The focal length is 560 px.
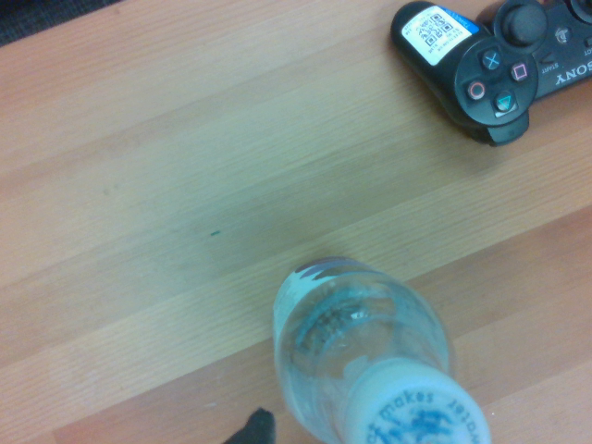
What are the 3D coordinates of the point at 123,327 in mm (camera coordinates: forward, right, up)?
(327, -101, -64)

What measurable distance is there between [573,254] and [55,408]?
0.319 m

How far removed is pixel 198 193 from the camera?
333 millimetres

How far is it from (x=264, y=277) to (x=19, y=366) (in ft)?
0.481

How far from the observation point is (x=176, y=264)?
331 mm

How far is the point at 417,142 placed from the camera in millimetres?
344

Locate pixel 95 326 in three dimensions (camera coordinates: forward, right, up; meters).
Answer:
(0.325, -0.116, -0.064)

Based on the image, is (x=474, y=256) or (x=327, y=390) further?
(x=474, y=256)

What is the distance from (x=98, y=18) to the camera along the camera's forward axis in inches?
13.02

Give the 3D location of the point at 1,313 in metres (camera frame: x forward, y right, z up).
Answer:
(0.322, -0.168, -0.055)

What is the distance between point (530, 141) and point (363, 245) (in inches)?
4.80

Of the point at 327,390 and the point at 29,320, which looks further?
the point at 29,320

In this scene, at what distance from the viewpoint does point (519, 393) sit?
0.341m

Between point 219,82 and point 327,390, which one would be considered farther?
point 219,82

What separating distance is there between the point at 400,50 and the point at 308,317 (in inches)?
7.40

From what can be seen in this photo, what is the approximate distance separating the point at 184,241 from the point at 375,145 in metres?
0.128

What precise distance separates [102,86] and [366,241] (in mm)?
181

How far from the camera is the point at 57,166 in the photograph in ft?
1.074

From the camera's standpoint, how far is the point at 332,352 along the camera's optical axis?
0.598 ft

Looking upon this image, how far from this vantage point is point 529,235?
34.6cm

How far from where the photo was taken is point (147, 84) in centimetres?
33.2
